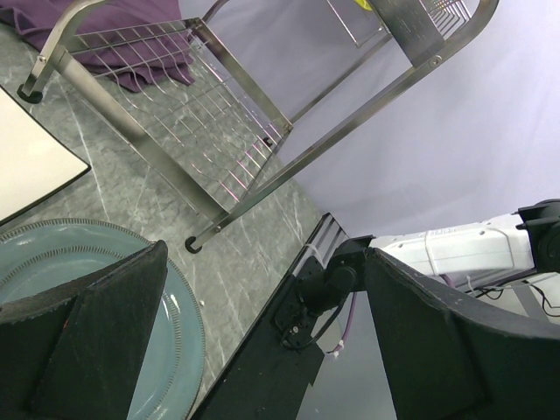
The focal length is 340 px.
- What's the distance from the claw tips to the teal plate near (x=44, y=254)?
A) 24.7cm
B) 14.7cm
- A) 24.7cm
